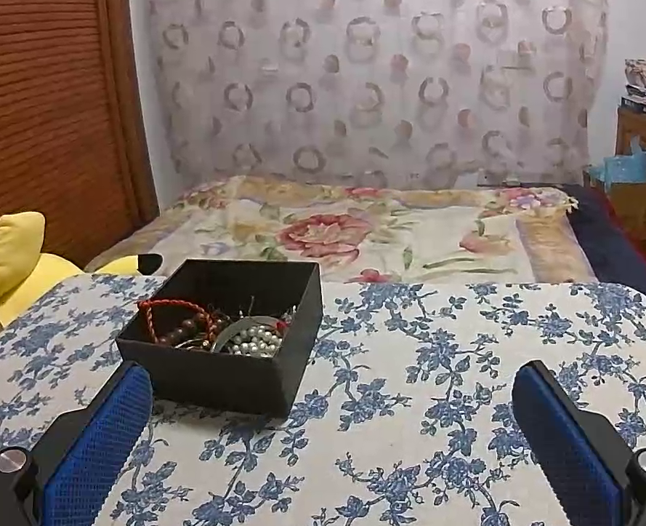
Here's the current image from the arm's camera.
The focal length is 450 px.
Taking the surface at (500, 250) as the closer one, how much farther is the surface at (285, 70)? Reply in plain English.
0.96 metres farther.
Taking the surface at (238, 465) as the closer one, how much farther is the surface at (163, 31)? Reply in plain English.
1.76 metres farther.
Taking the surface at (545, 290) as the closer one, how much farther is the surface at (384, 148)? Reply in plain English.
1.74 metres farther.
